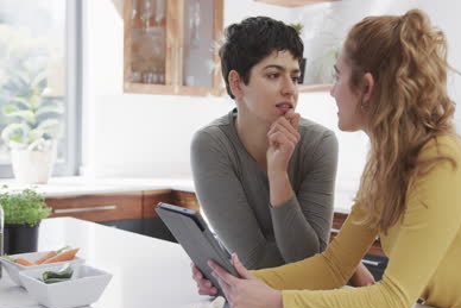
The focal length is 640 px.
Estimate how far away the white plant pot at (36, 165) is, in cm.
393.2
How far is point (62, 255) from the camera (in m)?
1.53
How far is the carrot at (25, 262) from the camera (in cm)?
151.4
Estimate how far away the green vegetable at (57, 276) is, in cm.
140.5
